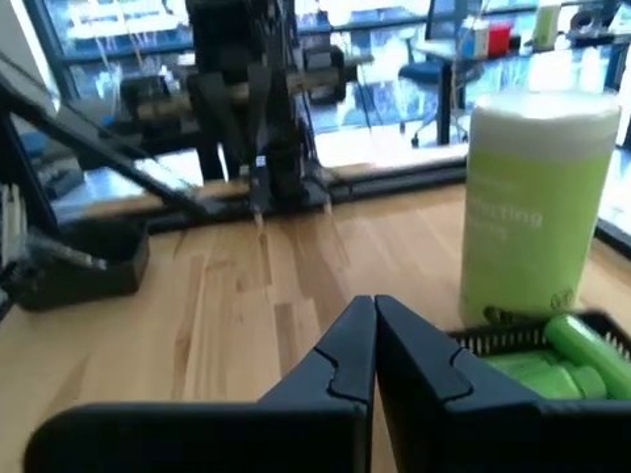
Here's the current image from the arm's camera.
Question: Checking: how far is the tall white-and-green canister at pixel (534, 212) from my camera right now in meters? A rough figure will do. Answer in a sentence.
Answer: I'd say 0.31 meters.

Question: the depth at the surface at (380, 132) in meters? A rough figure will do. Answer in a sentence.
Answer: The camera is 3.66 meters from the surface at (380, 132).

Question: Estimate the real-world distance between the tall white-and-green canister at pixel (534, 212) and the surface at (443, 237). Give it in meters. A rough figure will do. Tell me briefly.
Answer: About 0.25 meters.

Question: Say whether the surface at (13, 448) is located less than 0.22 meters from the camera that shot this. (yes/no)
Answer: No.

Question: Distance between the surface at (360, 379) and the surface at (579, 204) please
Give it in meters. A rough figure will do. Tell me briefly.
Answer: Roughly 0.31 meters in a straight line.

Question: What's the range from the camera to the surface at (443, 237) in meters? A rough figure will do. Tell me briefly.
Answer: Looks like 0.56 meters.

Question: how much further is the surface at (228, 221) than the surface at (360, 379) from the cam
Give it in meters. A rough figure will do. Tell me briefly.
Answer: 0.61 meters behind.

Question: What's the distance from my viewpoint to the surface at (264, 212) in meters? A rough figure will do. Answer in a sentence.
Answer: The camera is 0.66 meters from the surface at (264, 212).

